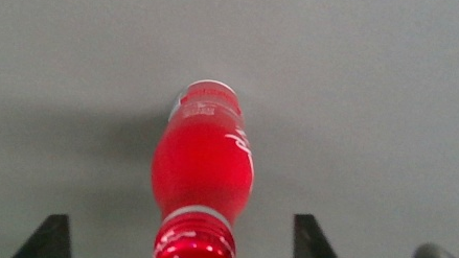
For the next grasp on the bottle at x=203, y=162, shift left or shift right?
Answer:
right
vertical offset, wrist-cam image, gripper line to the bottle
Answer:
12 millimetres up
How far in the gripper's pointing direction does the bottle lie beyond the fingertips?
Answer:
approx. 37 millimetres
